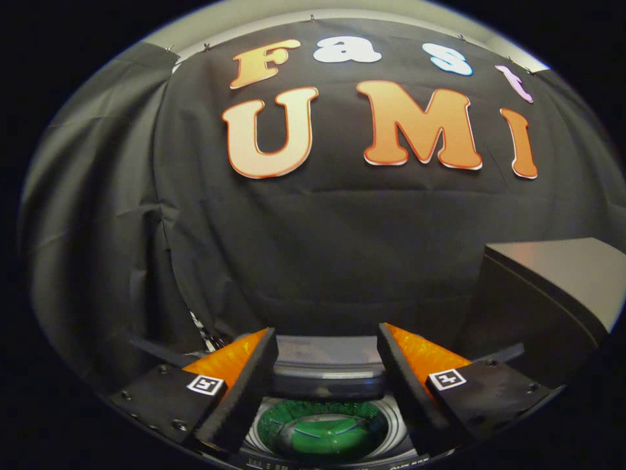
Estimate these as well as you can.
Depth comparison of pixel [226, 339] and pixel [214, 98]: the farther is pixel [226, 339].
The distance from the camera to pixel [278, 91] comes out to 0.55 meters.
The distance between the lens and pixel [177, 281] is 0.68 meters.
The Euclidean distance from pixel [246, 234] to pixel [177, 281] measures 0.35 meters.
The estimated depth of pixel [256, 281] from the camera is 0.74 meters.
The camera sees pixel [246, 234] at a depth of 0.70 meters.
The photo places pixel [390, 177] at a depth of 0.55 meters.
